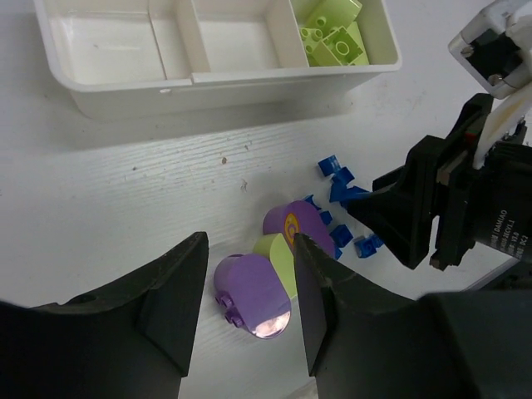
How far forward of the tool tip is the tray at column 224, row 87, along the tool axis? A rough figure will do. approximately 5 inches
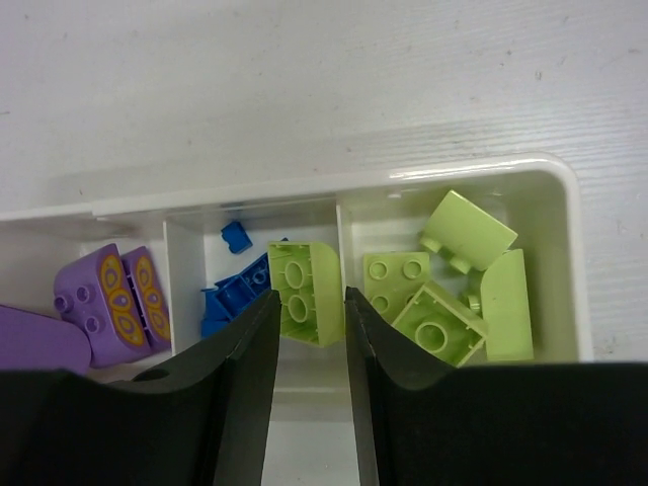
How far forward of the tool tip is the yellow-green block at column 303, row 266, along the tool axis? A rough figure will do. approximately 1 inch
